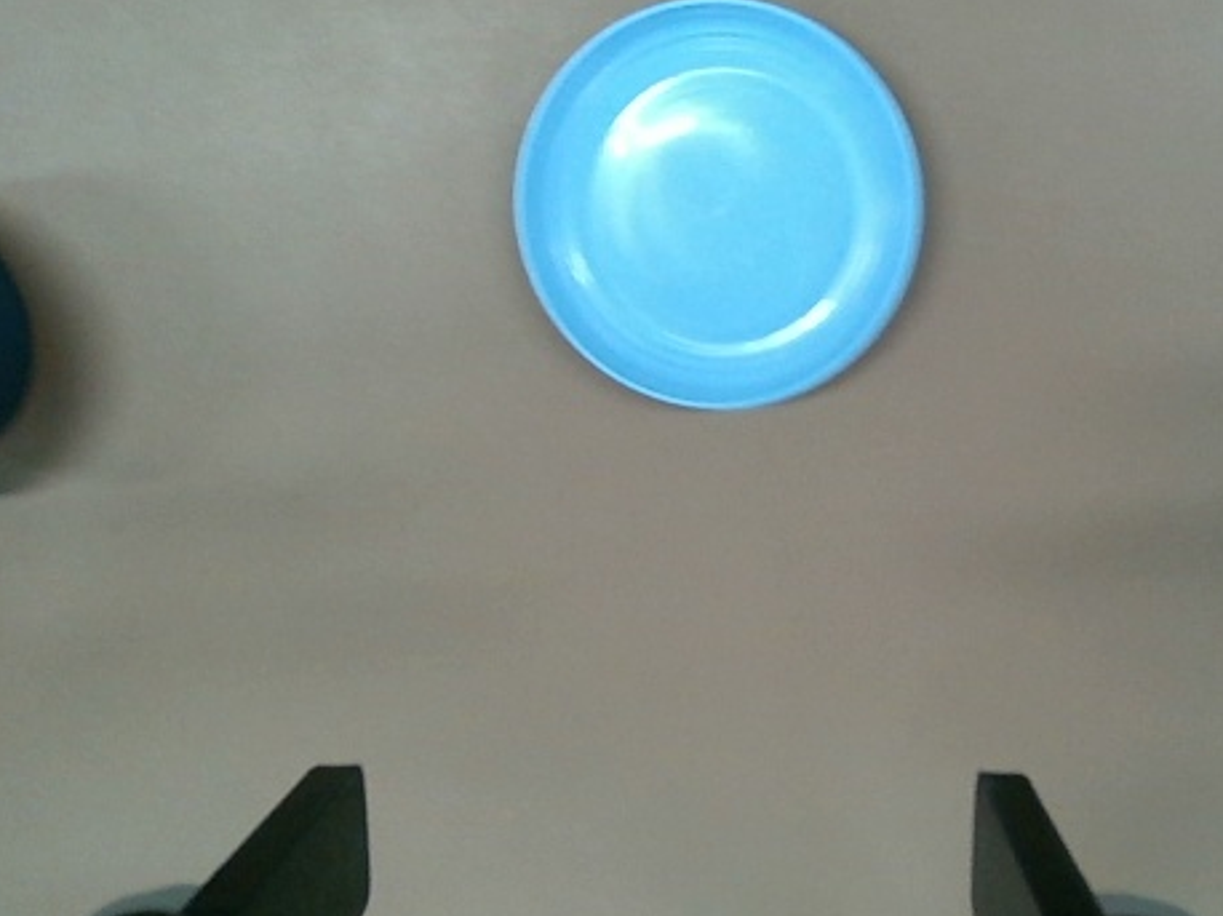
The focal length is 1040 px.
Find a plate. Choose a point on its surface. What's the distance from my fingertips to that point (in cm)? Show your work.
Where the fingertips would meet: at (681, 794), depth ≈ 16.4 cm
Plate: at (716, 161), depth ≈ 52.7 cm
Ahead = object depth - fingertip depth = 52.7 - 16.4 = 36.3 cm
Right of the fingertips ≈ -0.6 cm
Down from the fingertips ≈ -19.0 cm
Straight-line distance = sqrt(ahead^2 + right^2 + down^2) = sqrt(36.3^2 + (-0.6)^2 + (-19.0)^2) = 41.0 cm
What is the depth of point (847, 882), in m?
0.628
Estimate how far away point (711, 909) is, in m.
0.642
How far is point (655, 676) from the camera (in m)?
0.606
